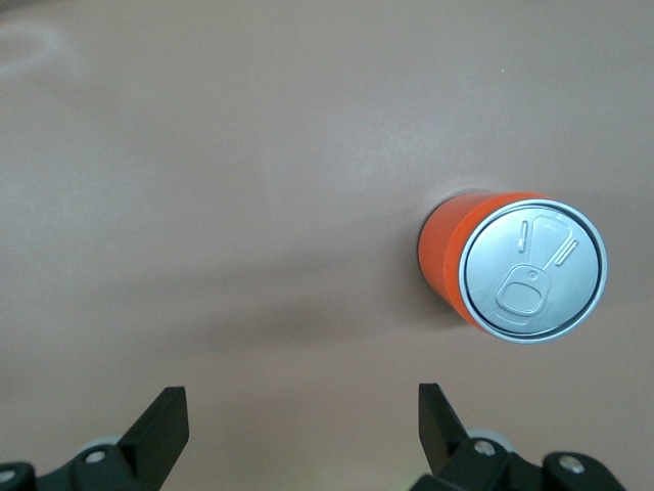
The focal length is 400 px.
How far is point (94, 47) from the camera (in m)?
0.64
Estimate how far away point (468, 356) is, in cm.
67.1
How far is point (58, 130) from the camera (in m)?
0.66
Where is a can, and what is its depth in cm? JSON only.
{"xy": [516, 260], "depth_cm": 44.2}
